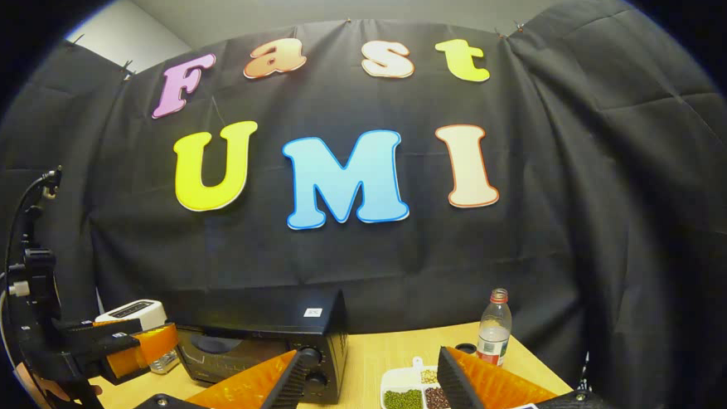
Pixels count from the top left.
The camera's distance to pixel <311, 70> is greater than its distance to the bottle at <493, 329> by 47.1 cm.
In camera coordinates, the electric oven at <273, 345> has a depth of 34.5 cm.
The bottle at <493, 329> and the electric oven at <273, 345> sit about 36.3 cm from each other.
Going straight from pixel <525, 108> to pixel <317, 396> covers 116.0 cm.
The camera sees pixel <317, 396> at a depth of 34.3 cm.
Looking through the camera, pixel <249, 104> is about 80.1 cm away.
